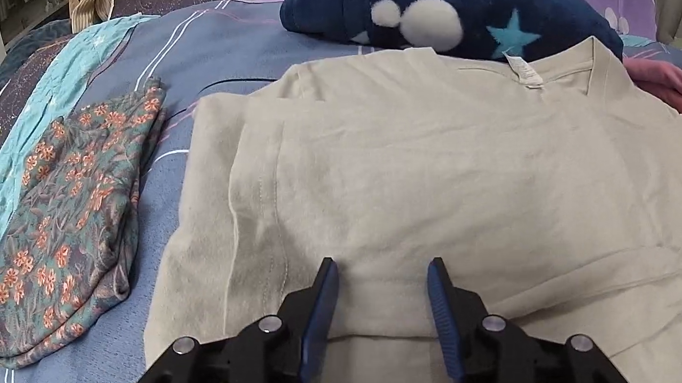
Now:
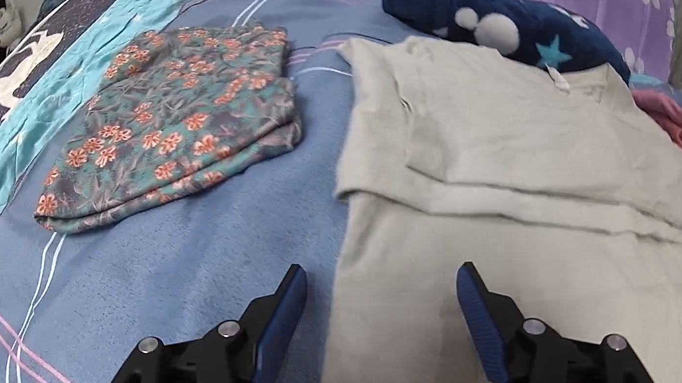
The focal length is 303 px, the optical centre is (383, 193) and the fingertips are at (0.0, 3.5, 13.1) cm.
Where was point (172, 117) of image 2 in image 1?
[56, 242]
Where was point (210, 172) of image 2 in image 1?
[73, 323]
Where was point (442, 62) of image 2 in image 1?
[335, 96]
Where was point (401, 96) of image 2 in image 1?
[230, 205]
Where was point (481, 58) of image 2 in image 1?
[403, 71]
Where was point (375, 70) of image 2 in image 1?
[204, 157]
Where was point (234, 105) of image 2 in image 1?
[82, 235]
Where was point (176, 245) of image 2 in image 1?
out of view
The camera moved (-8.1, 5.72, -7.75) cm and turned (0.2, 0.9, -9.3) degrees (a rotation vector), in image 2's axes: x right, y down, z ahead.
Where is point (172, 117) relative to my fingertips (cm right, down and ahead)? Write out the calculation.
Same point in image 1: (56, 242)
Lens distortion: too large to triangulate
Depth by eye ≈ 19.1 cm
Right of the camera ≈ -16.7 cm
Down from the camera ≈ -6.1 cm
Offset = (right, down, depth) - fingertips = (-16.7, -6.1, 19.1) - (0.0, 3.5, 13.1) = (-16.7, -9.6, 6.0) cm
Between the fingers? no
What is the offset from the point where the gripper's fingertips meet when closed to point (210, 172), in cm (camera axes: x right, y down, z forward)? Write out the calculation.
Same point in image 1: (73, 323)
Lens distortion: too large to triangulate
Depth by eye ≈ 15.9 cm
Right of the camera ≈ -10.4 cm
Down from the camera ≈ -1.3 cm
Offset = (right, down, depth) - fingertips = (-10.4, -1.3, 15.9) - (0.0, 3.5, 13.1) = (-10.4, -4.8, 2.8) cm
Between the fingers? no
